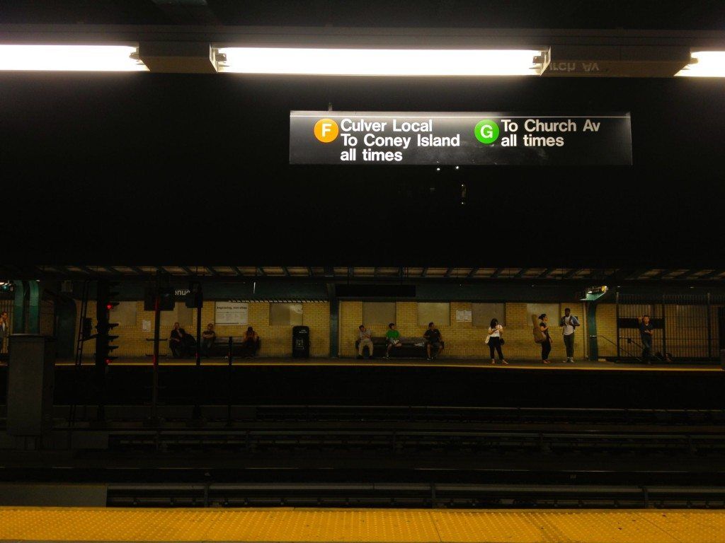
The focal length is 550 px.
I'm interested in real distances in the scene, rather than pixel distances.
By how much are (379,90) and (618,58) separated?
257 inches

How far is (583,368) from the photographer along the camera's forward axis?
12828 mm

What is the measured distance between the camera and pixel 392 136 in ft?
18.0

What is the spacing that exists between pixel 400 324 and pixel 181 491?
46.6ft

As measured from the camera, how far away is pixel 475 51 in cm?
364

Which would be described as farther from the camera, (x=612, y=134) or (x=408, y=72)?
(x=612, y=134)

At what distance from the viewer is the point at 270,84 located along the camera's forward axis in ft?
33.4

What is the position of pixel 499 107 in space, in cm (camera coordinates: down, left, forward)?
(-313, -261, 1042)

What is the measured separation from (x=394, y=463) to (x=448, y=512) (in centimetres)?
471

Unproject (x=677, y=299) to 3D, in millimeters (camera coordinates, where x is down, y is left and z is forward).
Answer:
(971, -10923, 18953)

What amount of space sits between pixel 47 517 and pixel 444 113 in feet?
15.4

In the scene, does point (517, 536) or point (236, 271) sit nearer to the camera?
point (517, 536)

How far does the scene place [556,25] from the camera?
218 inches

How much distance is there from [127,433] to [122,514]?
5.82 metres

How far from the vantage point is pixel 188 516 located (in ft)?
11.9

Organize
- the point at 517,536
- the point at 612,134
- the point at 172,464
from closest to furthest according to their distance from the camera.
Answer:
the point at 517,536 < the point at 612,134 < the point at 172,464

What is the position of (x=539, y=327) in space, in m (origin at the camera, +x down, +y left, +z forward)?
(1.78, -5.58, 17.25)

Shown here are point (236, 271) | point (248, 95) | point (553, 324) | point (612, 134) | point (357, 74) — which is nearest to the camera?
point (357, 74)

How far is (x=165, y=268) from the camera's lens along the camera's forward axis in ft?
48.2

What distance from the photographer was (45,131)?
427 inches

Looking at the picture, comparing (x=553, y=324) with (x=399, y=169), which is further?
(x=553, y=324)

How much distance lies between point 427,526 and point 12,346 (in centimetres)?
734

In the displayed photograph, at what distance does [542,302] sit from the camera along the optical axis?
19891mm
